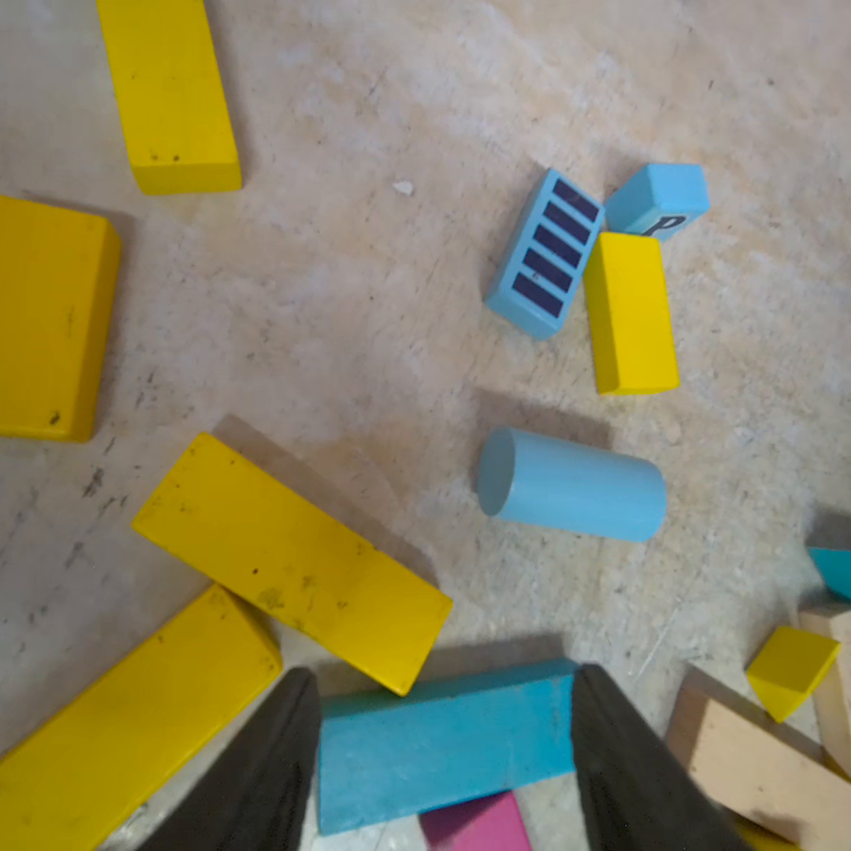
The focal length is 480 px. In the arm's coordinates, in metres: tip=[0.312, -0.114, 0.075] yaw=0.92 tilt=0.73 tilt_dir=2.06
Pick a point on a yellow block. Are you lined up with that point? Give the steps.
Yellow block: pixel (35, 303)
Spot straight below the gripper: (381, 633)
Offset right in the image ≈ -0.095 m
Offset up in the image ≈ 0.084 m
Image right, in the arm's axes = (cos(yaw), sin(yaw)) = (cos(0.92), sin(0.92)) = (0.606, 0.796)
Image up, in the arm's axes = (-sin(yaw), cos(yaw)) = (-0.796, 0.606)
Move = offset right × image right + offset up × image up = -0.095 × (0.606, 0.796) + 0.084 × (-0.796, 0.606) = (-0.124, -0.025) m
New position = tip + move = (0.312, -0.114) + (-0.124, -0.025) = (0.188, -0.139) m
Distance to move = √((-0.124)² + (-0.025)²) = 0.126 m
Lined up (within 0.02 m)? 0.126 ≥ 0.02, so no
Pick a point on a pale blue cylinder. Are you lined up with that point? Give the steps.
Pale blue cylinder: pixel (550, 483)
Spot straight below the gripper: (381, 633)
Offset right in the image ≈ 0.050 m
Offset up in the image ≈ 0.042 m
Image right, in the arm's axes = (cos(yaw), sin(yaw)) = (cos(0.92), sin(0.92)) = (0.606, 0.796)
Image up, in the arm's axes = (-sin(yaw), cos(yaw)) = (-0.796, 0.606)
Move = offset right × image right + offset up × image up = 0.050 × (0.606, 0.796) + 0.042 × (-0.796, 0.606) = (-0.003, 0.065) m
New position = tip + move = (0.312, -0.114) + (-0.003, 0.065) = (0.309, -0.049) m
Distance to move = √((-0.003)² + 0.065²) = 0.065 m
Lined up (within 0.02 m)? 0.065 ≥ 0.02, so no
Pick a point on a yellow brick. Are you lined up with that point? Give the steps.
Yellow brick: pixel (219, 512)
Spot straight below the gripper: (381, 633)
Offset right in the image ≈ -0.047 m
Offset up in the image ≈ 0.033 m
Image right, in the arm's axes = (cos(yaw), sin(yaw)) = (cos(0.92), sin(0.92)) = (0.606, 0.796)
Image up, in the arm's axes = (-sin(yaw), cos(yaw)) = (-0.796, 0.606)
Move = offset right × image right + offset up × image up = -0.047 × (0.606, 0.796) + 0.033 × (-0.796, 0.606) = (-0.055, -0.017) m
New position = tip + move = (0.312, -0.114) + (-0.055, -0.017) = (0.257, -0.131) m
Distance to move = √((-0.055)² + (-0.017)²) = 0.058 m
Lined up (within 0.02 m)? 0.058 ≥ 0.02, so no
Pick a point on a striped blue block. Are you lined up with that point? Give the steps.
Striped blue block: pixel (536, 285)
Spot straight below the gripper: (381, 633)
Offset right in the image ≈ 0.055 m
Offset up in the image ≈ 0.111 m
Image right, in the arm's axes = (cos(yaw), sin(yaw)) = (cos(0.92), sin(0.92)) = (0.606, 0.796)
Image up, in the arm's axes = (-sin(yaw), cos(yaw)) = (-0.796, 0.606)
Move = offset right × image right + offset up × image up = 0.055 × (0.606, 0.796) + 0.111 × (-0.796, 0.606) = (-0.055, 0.111) m
New position = tip + move = (0.312, -0.114) + (-0.055, 0.111) = (0.257, -0.003) m
Distance to move = √((-0.055)² + 0.111²) = 0.124 m
Lined up (within 0.02 m)? 0.124 ≥ 0.02, so no
